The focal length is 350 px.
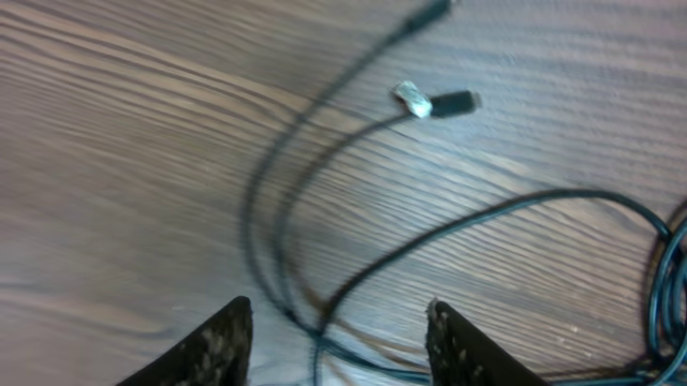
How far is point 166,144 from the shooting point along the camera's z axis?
0.202 m

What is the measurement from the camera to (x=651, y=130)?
0.196 meters

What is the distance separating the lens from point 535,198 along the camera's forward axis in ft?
0.666

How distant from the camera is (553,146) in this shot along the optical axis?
198 millimetres

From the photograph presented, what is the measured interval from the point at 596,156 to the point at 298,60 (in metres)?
0.178

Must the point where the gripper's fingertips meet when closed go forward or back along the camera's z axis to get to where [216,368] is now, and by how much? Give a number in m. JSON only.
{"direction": "back", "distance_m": 0.026}

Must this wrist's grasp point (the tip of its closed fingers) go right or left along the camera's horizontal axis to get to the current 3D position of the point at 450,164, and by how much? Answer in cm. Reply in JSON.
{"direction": "right", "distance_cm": 6.2}

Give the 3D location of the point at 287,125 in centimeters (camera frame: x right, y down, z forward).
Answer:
(-3.3, -3.9, 20.0)

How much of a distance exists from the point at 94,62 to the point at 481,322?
0.904 ft

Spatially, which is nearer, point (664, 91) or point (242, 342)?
point (242, 342)

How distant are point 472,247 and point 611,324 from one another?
102mm

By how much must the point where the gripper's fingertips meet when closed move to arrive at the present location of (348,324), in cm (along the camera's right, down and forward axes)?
(0.3, 4.8, 12.2)

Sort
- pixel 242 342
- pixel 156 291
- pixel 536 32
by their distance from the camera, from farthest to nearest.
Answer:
pixel 156 291 > pixel 536 32 > pixel 242 342

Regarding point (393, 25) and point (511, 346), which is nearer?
point (393, 25)

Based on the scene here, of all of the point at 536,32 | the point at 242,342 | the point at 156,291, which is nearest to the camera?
the point at 242,342

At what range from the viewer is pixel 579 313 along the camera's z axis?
0.213 metres

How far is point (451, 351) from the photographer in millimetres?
73

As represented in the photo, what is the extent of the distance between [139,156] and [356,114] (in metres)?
0.130

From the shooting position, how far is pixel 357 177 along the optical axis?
8.01 inches

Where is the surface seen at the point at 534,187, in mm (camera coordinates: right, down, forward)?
(110, -4, 202)

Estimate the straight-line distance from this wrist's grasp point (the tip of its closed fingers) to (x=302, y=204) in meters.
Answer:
0.117

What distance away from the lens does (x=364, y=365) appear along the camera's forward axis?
221 millimetres

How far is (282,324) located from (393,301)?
0.231ft

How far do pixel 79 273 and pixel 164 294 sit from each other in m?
0.055

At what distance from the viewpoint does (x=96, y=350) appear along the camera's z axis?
0.732 feet

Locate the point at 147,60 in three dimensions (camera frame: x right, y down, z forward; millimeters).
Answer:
(-111, -76, 196)

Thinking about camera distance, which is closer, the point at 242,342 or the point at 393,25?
the point at 242,342
